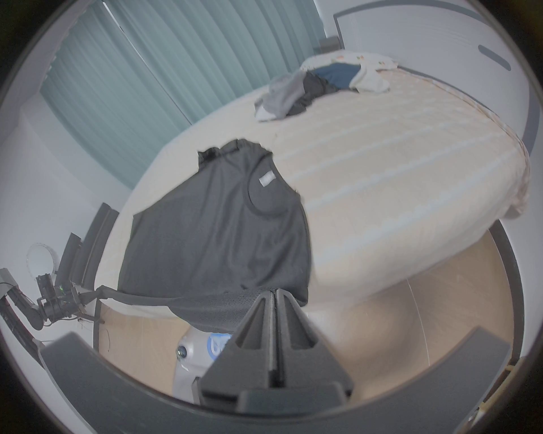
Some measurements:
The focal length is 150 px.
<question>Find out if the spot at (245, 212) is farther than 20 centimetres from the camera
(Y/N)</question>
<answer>Y</answer>
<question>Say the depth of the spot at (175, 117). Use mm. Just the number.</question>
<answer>1302</answer>
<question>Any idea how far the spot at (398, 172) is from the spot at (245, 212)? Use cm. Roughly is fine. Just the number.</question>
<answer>27</answer>
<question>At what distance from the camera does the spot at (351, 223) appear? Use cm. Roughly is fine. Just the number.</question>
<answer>18</answer>
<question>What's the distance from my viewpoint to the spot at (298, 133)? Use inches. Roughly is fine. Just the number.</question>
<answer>13</answer>
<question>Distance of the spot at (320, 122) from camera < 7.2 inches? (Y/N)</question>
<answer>N</answer>
